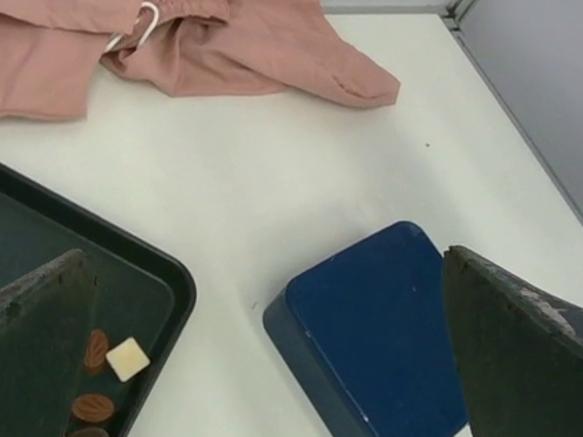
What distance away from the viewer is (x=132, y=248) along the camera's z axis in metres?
0.544

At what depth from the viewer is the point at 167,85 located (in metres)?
0.658

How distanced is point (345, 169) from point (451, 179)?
0.154 meters

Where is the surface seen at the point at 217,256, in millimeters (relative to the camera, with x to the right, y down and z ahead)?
(-73, 37, 589)

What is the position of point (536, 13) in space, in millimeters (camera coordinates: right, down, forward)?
(380, -319, 911)

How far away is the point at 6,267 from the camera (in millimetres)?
507

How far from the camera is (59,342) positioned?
12.3cm

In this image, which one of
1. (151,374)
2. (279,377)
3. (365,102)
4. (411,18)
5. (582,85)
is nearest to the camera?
(151,374)

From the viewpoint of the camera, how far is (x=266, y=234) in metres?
0.624

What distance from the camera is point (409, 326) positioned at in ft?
1.820

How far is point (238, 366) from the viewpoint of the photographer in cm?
54.3

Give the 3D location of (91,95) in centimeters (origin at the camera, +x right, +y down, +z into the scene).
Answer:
(-21.7, -13.3, 62.9)

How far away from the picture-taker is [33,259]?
0.519 meters

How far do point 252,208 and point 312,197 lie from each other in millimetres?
77

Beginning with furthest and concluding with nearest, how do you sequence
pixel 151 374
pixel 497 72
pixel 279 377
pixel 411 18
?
pixel 497 72 > pixel 411 18 > pixel 279 377 > pixel 151 374

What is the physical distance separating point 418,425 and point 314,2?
21.96 inches

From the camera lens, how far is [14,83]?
558mm

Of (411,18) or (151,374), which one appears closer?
(151,374)

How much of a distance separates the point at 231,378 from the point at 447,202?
36.6 centimetres

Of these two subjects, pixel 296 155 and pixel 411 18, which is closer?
pixel 296 155

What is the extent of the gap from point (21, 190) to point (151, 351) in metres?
0.189

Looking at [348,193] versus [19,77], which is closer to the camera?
[19,77]

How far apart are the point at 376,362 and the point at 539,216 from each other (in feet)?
1.304
